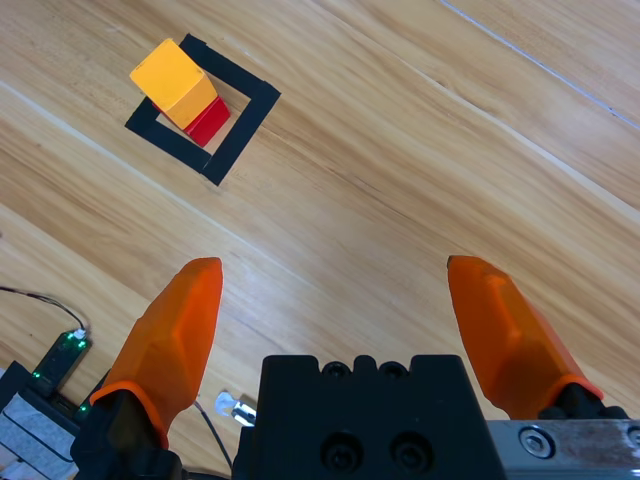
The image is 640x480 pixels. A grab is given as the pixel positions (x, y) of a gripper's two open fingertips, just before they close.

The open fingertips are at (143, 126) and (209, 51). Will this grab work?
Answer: Yes

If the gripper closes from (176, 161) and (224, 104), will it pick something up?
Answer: No

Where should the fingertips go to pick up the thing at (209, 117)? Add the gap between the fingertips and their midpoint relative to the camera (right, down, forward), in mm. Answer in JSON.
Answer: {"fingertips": [[155, 120], [206, 66]], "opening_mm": 57, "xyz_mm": [-107, -120, 300]}

